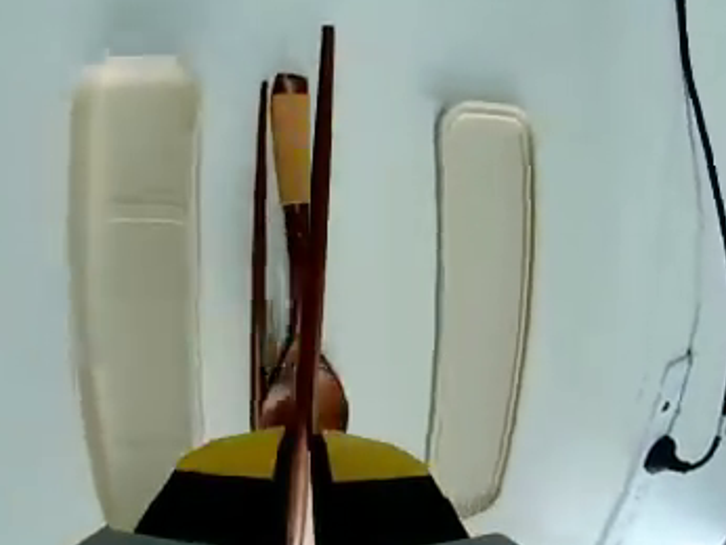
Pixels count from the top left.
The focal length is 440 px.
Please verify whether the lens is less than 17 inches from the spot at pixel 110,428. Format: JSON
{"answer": true}
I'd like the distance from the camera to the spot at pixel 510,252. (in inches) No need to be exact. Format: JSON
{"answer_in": 9}
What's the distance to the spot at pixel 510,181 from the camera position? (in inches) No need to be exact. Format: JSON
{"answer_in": 8}
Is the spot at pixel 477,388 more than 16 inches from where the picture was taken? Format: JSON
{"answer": false}
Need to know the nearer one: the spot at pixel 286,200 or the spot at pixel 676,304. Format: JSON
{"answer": "spot at pixel 286,200"}
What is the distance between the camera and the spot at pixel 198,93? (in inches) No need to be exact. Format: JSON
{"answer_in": 7}
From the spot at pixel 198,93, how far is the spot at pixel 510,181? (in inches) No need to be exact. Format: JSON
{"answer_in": 6}
